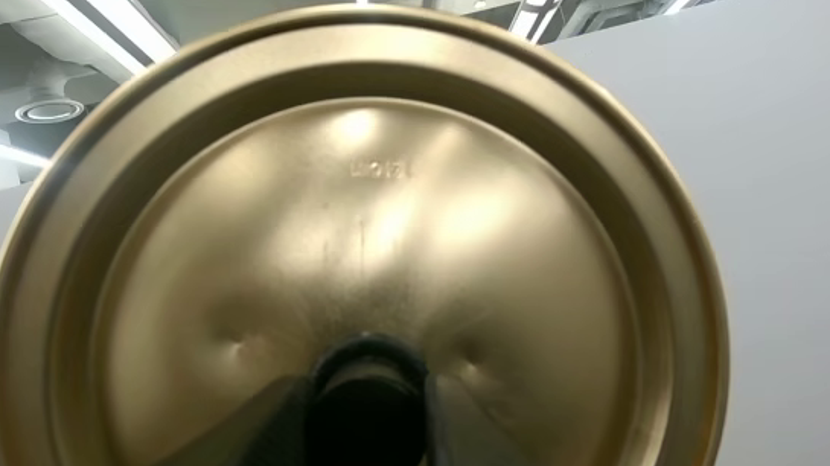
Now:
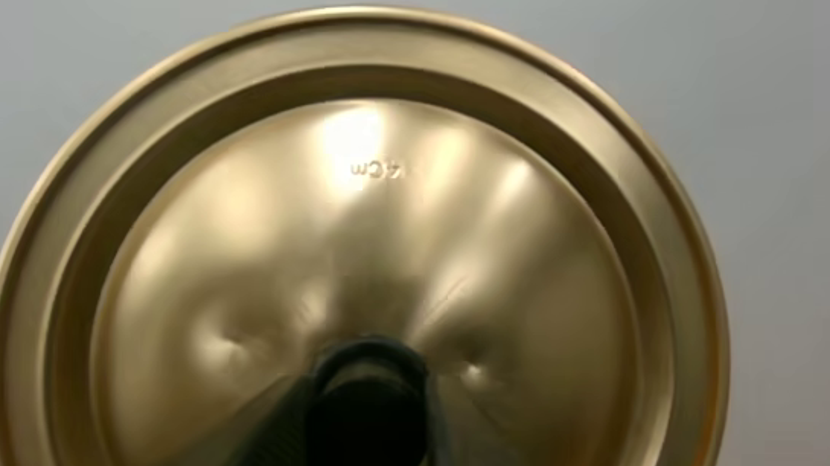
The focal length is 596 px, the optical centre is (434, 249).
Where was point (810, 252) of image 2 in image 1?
out of view
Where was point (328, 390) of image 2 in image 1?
on the gripper
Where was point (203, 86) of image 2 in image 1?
moved
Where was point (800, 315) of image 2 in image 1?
out of view
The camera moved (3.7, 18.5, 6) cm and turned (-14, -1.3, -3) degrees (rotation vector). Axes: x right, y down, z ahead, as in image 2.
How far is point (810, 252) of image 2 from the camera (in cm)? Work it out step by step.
Match in image 1: out of view, so can't triangulate
Depth by eye ≈ 39.2 cm
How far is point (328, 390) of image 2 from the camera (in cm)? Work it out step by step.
Match in image 1: it moves with the camera, so can't triangulate
Depth by eye ≈ 11.6 cm
